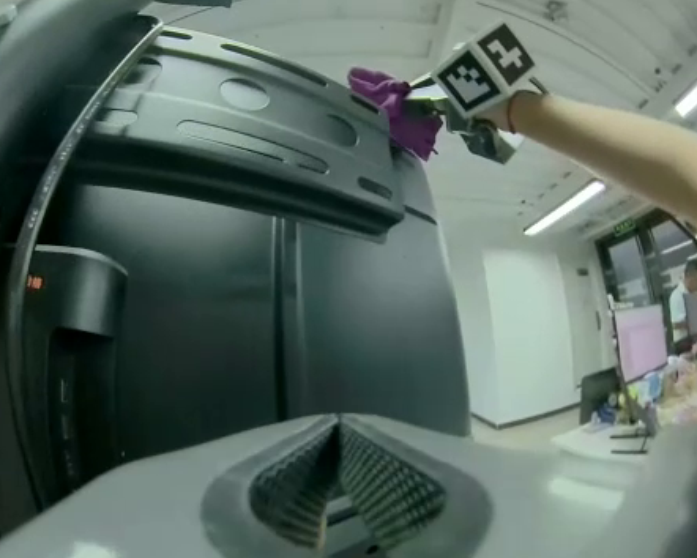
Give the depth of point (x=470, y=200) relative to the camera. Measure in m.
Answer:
2.799 metres
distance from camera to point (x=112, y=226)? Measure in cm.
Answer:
11.9 centimetres
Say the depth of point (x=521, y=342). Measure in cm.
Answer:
281.4 centimetres
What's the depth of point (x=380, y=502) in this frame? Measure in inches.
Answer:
2.8 inches
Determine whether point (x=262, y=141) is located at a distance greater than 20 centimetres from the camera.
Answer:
No
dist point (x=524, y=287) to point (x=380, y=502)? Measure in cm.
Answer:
385.8 centimetres
